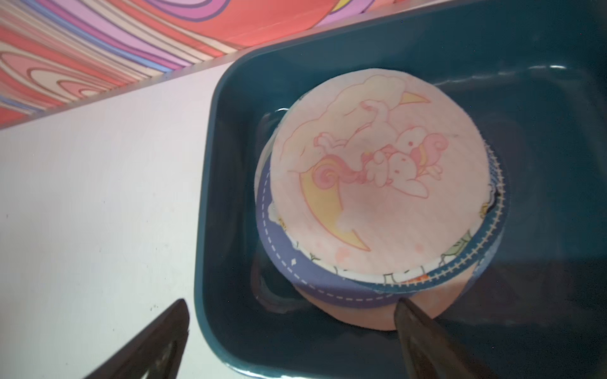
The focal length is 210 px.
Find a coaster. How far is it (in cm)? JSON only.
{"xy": [380, 165], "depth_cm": 18.3}
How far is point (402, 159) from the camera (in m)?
0.179
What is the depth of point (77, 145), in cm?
34.0
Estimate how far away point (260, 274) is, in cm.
22.0
